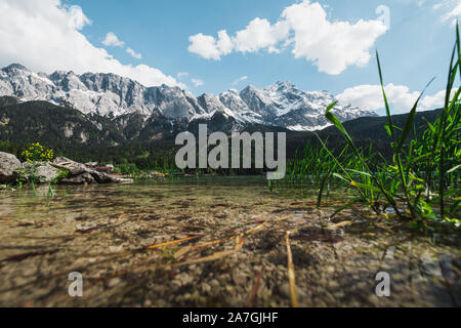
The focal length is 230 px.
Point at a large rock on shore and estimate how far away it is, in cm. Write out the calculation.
Pixel: (82, 172)
Endpoints: (51, 164), (121, 181)
Apparent size = √((121 − 51)² + (181 − 164)²) = 72 px
Real size ≈ 110.0 cm
Depth = focal length × real size ÷ apparent size = 230 × 110.0 ÷ 72 = 351.4 cm
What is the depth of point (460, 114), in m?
0.84
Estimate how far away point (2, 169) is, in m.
2.63
